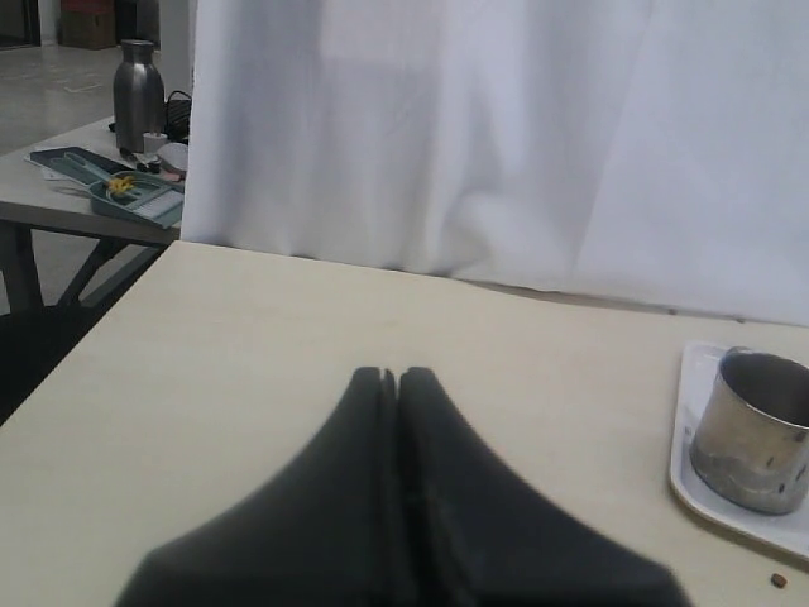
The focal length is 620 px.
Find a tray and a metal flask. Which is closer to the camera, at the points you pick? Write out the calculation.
Tray: pixel (785, 531), depth ≈ 41.4 cm
Metal flask: pixel (139, 95), depth ≈ 97.7 cm
Compare the depths: 41.4 < 97.7
Closer to the camera: tray
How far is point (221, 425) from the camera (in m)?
0.44
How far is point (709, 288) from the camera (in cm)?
69.1
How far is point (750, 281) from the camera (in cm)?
68.9
